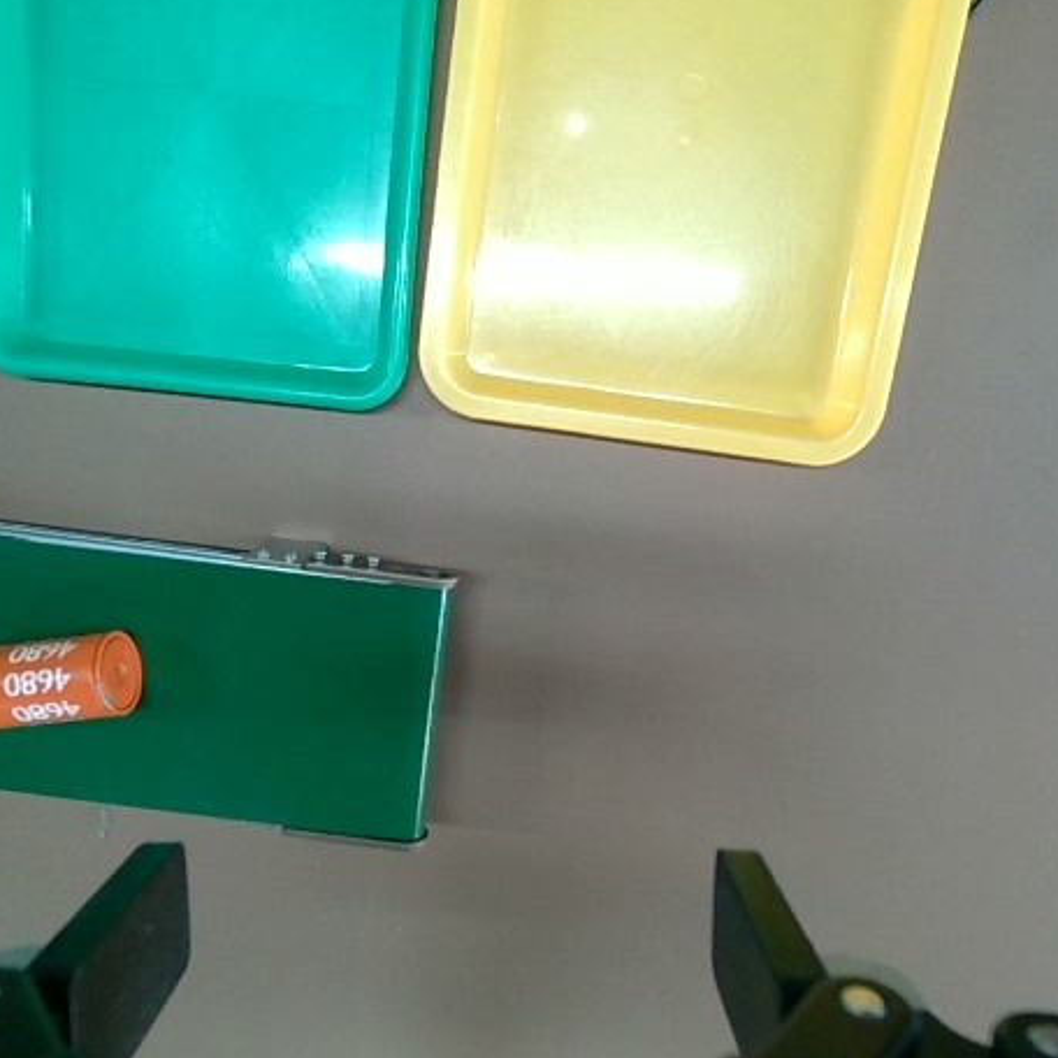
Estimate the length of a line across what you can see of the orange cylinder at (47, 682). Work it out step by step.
Real span ≈ 4.3 cm
Edges: (42, 642), (52, 722)
Apparent span = sqrt((52 - 42)^2 + (722 - 642)^2) = 81 px
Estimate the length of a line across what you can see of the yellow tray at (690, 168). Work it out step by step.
Real span ≈ 26.5 cm
Edges: (439, 168), (921, 228)
Apparent span = sqrt((921 - 439)^2 + (228 - 168)^2) = 486 px
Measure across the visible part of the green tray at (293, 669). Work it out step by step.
Real span ≈ 15.2 cm
Edges: (85, 800), (112, 539)
Apparent span = sqrt((112 - 85)^2 + (800 - 539)^2) = 262 px
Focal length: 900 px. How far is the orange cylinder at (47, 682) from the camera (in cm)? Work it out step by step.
Depth = focal length * real span / apparent span = 900 * 4.3 / 81 = 47.8 cm
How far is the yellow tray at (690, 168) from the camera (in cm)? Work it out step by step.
Depth = focal length * real span / apparent span = 900 * 26.5 / 486 = 49.1 cm
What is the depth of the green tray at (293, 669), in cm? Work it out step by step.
Depth = focal length * real span / apparent span = 900 * 15.2 / 262 = 52.2 cm
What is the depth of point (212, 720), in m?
0.499
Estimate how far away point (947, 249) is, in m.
0.513
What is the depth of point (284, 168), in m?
0.511
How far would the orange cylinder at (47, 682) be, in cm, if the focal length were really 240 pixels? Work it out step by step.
Depth = focal length * real span / apparent span = 240 * 4.3 / 81 = 12.7 cm
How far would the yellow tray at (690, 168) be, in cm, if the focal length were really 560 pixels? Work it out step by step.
Depth = focal length * real span / apparent span = 560 * 26.5 / 486 = 30.5 cm
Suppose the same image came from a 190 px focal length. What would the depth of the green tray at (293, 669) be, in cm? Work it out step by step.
Depth = focal length * real span / apparent span = 190 * 15.2 / 262 = 11.0 cm
